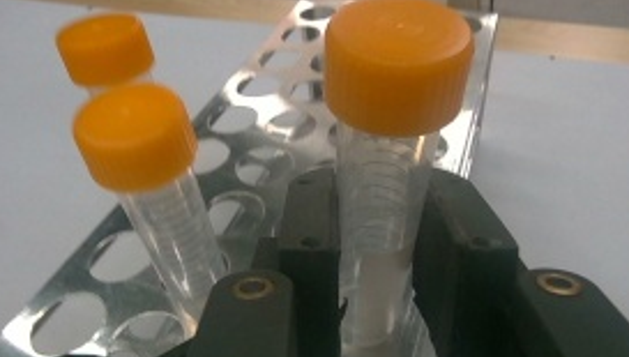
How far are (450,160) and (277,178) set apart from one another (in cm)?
5.7

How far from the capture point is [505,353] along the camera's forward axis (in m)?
0.074

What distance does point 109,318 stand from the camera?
0.421 feet

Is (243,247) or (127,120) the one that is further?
(243,247)

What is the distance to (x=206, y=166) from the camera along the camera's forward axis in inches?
6.83

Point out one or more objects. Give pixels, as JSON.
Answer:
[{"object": "clear tube", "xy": [376, 240]}]

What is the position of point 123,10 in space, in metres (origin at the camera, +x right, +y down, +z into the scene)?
(-0.190, -0.167, 0.524)

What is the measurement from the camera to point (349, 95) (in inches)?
2.47

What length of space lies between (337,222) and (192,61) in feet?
1.099

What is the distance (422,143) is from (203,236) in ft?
0.214

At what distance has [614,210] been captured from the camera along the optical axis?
0.781 ft

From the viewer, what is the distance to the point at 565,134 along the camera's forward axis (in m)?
0.285

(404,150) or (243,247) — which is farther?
(243,247)

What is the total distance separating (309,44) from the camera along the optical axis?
23.3 centimetres

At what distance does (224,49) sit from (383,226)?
1.137 feet

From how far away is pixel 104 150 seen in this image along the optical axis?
9.3cm

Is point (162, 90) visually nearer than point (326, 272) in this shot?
No

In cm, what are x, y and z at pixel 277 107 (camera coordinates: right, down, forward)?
(-1.4, -2.7, 19.7)
